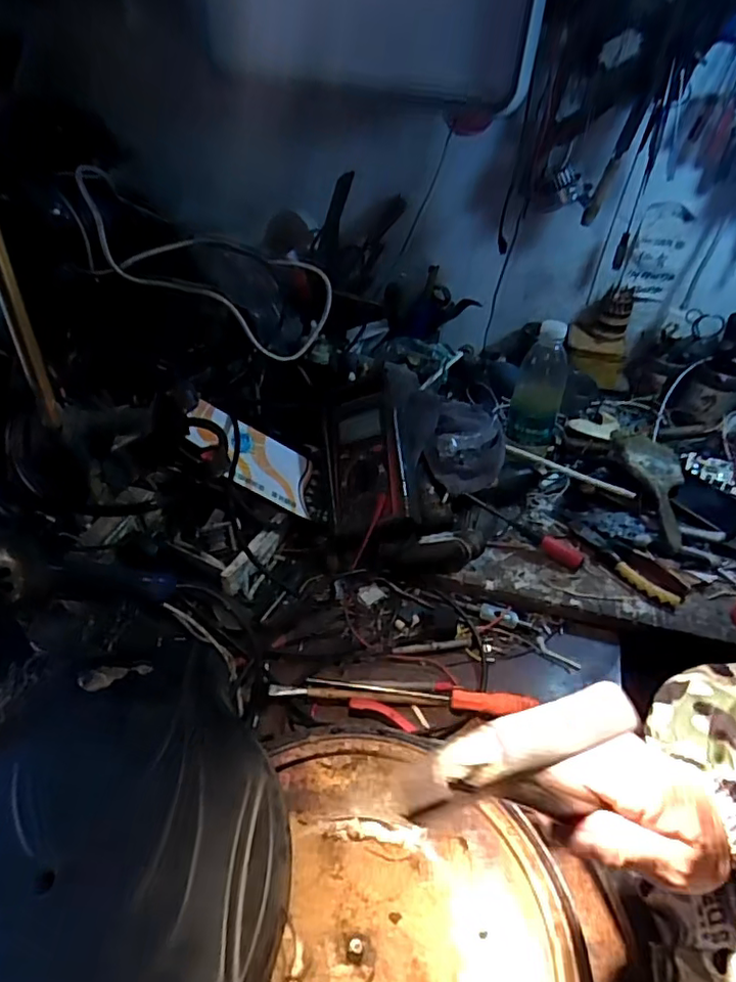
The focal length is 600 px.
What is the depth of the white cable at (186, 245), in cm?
85.2
